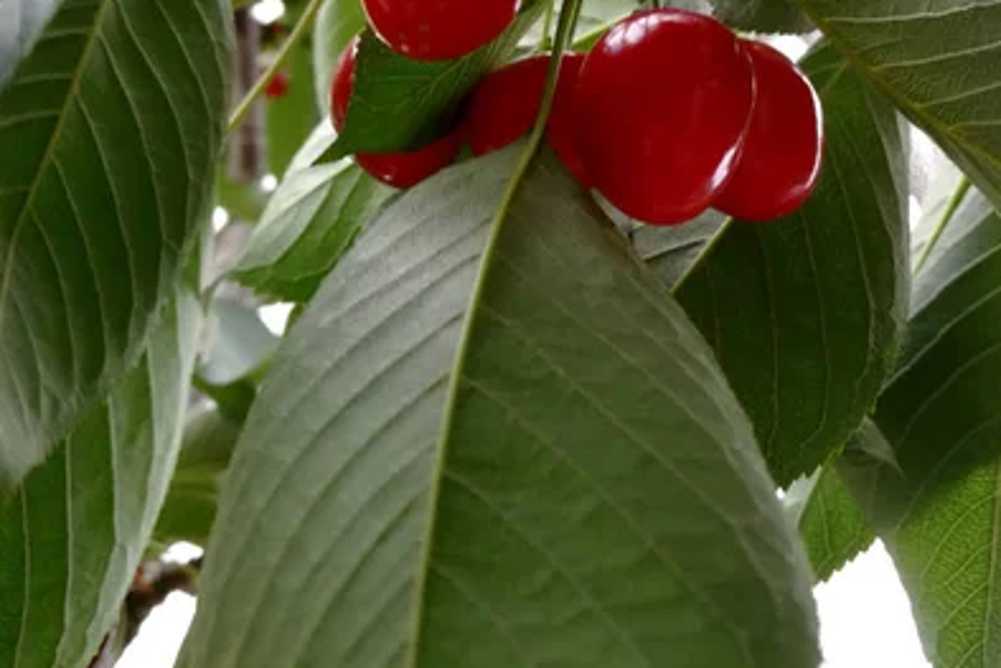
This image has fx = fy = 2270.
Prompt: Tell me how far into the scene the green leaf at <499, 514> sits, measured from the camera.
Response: 19.2 cm

